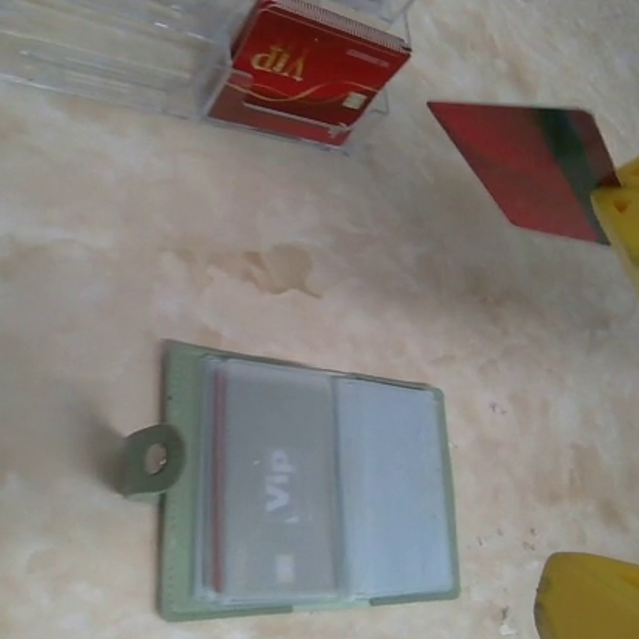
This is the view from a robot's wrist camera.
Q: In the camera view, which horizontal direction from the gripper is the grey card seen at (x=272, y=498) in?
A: right
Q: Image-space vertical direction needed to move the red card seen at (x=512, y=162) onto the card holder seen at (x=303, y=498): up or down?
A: down
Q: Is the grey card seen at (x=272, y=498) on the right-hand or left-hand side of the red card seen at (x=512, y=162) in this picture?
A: left
